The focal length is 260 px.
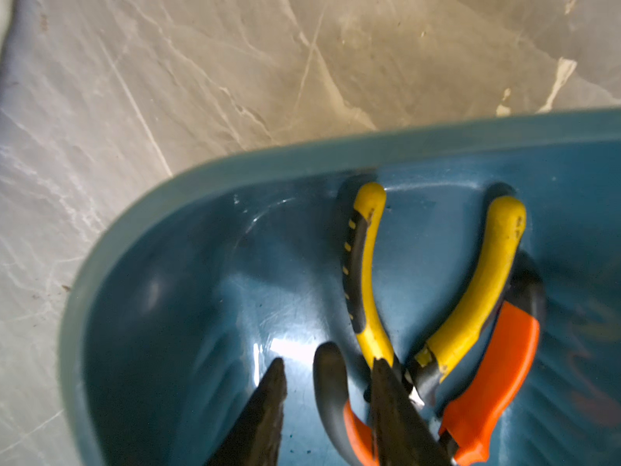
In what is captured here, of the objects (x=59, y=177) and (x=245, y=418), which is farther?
(x=59, y=177)

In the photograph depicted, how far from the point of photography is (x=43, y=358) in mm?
134

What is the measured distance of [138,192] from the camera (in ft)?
0.375

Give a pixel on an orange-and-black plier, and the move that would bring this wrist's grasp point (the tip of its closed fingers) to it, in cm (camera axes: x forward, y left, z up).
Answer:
(510, 355), offset (1.7, -8.5, -0.4)

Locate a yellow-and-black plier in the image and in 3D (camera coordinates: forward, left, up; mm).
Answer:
(491,262), at (107, -78, -12)

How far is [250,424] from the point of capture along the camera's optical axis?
68mm

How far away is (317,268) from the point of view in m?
0.118

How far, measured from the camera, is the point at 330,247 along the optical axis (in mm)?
116

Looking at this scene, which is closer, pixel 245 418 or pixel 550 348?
pixel 245 418

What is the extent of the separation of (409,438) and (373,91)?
0.349 feet

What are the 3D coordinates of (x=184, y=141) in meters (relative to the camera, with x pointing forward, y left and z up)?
(0.109, 0.051, 0.035)

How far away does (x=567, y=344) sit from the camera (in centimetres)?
10.4

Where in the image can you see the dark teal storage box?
(313, 150)

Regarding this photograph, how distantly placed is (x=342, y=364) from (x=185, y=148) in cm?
9.9

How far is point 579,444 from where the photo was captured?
0.338ft

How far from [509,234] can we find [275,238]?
0.098 meters

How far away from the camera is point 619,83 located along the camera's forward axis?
3.91 inches

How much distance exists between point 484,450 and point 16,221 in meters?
0.228

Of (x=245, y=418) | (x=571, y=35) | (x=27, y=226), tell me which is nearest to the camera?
(x=245, y=418)

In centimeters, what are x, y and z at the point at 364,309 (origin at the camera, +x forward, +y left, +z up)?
(10.8, -2.3, -3.0)
